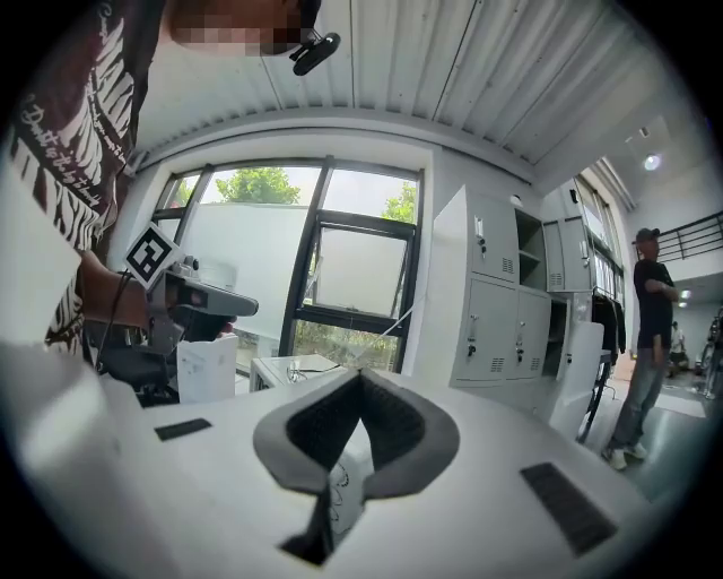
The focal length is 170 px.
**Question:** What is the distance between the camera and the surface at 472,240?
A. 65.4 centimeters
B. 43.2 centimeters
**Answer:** A. 65.4 centimeters

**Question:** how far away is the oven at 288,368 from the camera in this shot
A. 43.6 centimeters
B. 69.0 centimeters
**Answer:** A. 43.6 centimeters

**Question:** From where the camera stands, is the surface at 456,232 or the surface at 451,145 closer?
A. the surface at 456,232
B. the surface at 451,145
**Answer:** A. the surface at 456,232

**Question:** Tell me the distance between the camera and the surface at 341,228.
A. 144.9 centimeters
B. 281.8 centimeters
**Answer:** A. 144.9 centimeters

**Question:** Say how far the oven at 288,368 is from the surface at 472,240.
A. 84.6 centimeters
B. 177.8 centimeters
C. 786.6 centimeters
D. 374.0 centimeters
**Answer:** A. 84.6 centimeters

